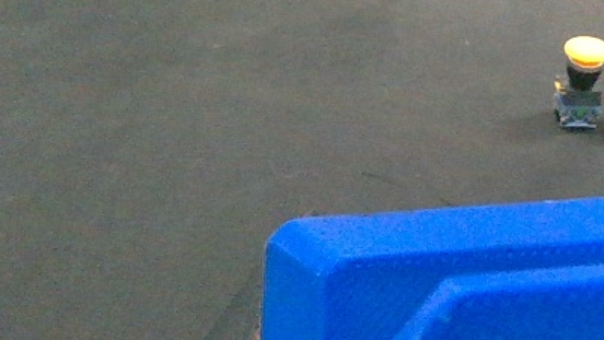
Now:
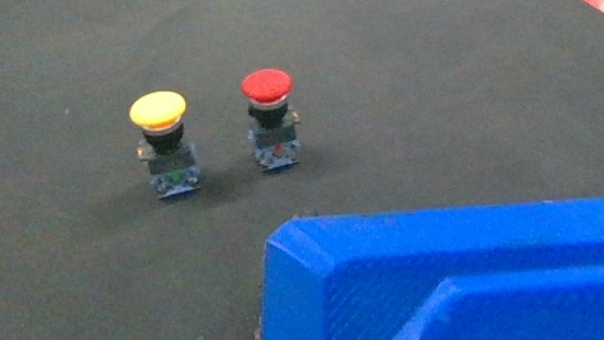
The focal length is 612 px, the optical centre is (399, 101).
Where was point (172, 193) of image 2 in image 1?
[572, 125]
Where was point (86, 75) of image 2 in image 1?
[474, 18]
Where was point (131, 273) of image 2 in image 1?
[550, 178]
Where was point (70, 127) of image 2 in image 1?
[471, 55]
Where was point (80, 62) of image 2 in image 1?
[466, 6]
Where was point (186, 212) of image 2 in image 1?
[587, 144]
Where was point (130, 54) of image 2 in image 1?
[507, 8]
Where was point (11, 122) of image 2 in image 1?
[424, 42]
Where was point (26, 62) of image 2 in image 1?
out of view
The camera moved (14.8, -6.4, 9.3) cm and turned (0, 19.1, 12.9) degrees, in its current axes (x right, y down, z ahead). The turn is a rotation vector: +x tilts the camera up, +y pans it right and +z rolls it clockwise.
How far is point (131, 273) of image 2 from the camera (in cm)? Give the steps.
Same point in image 1: (550, 178)
Lens distortion: small
Corrected for the turn = (550, 178) rotated by (0, -19.1, -12.9) degrees = (358, 164)
Disparity in x = 358 − 131 = 227 px
Pixels from centre = 358 − 399 = -41 px
Depth = (focal length × move right − pixels from centre × move ahead) / disparity = (612 × 14.8 − (-41) × 9.3) / 227 = (9057.6 − (-381.3)) / 227 = 9438.9 / 227 = 41.6 cm
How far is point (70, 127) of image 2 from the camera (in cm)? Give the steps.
Same point in image 1: (471, 55)
Lens distortion: small
Corrected for the turn = (471, 55) rotated by (0, -19.1, -12.9) degrees = (254, 62)
Disparity in x = 254 − 70 = 184 px
Pixels from centre = 254 − 399 = -145 px
Depth = (focal length × move right − pixels from centre × move ahead) / disparity = (612 × 14.8 − (-145) × 9.3) / 184 = (9057.6 − (-1348.5)) / 184 = 10406.1 / 184 = 56.6 cm
